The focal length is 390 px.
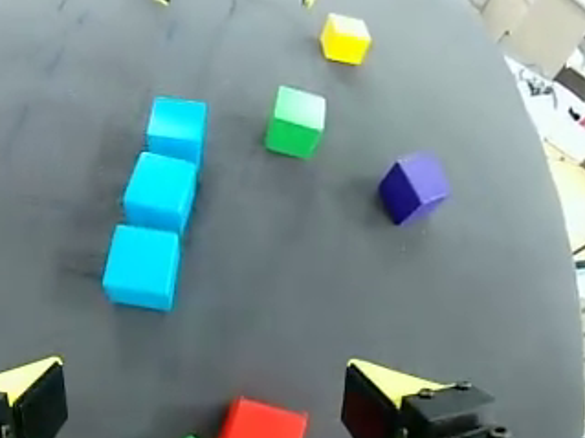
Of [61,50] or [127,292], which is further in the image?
[61,50]

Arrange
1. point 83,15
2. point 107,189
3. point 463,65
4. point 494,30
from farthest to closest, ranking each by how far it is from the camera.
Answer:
point 494,30 → point 463,65 → point 83,15 → point 107,189

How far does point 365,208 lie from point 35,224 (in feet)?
0.66

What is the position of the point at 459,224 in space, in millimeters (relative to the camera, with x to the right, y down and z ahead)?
(122, 4, 262)

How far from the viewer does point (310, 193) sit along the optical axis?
0.784 feet

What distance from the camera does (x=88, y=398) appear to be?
151 millimetres

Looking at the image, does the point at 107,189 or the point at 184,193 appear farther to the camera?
the point at 107,189

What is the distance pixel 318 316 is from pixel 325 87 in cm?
17.7

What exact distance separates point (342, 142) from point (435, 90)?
0.14 meters

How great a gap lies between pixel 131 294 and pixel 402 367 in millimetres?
151

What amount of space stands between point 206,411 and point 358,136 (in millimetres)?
205

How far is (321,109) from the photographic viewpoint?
234mm

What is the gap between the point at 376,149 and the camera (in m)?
0.27

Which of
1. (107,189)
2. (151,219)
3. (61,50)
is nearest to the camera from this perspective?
(151,219)

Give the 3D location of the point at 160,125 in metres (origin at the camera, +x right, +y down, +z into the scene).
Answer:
(-0.071, -0.052, 0.198)

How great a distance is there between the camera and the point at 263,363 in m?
0.18

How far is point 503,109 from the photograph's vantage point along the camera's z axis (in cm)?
36.0

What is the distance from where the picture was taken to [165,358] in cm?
17.2

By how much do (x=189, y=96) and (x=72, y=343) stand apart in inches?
7.03

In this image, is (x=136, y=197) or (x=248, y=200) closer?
(x=136, y=197)

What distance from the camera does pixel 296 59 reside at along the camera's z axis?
299mm

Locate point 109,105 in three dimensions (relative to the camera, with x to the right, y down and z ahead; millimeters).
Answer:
(-121, -79, 232)

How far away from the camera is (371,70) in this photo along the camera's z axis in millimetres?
318
